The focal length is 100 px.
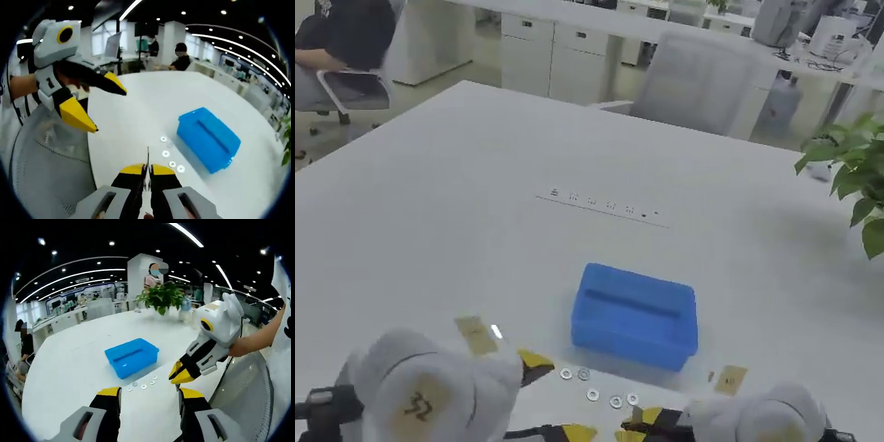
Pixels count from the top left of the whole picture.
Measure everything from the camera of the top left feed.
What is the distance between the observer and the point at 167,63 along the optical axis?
317.8 centimetres

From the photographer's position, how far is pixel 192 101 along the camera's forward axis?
410 mm

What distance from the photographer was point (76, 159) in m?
0.178

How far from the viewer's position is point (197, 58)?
12.246 ft

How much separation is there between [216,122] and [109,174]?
0.316 m

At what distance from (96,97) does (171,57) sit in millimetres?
3366

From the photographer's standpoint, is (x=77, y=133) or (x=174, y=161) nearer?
(x=174, y=161)

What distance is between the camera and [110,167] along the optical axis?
7.07 inches

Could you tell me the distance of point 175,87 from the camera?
0.522m

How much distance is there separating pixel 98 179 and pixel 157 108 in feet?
0.961

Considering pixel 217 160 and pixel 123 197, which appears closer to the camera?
pixel 123 197

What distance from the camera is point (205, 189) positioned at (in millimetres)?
135

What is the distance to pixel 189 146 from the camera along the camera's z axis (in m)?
0.221

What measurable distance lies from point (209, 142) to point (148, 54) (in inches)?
88.06

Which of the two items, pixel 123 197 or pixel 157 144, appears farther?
pixel 157 144

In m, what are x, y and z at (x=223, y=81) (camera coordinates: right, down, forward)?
(1.948, -0.877, 1.754)

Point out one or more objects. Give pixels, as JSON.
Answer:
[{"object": "tweezers", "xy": [148, 157]}]

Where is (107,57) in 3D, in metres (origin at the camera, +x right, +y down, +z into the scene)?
(-0.354, -0.530, 0.711)
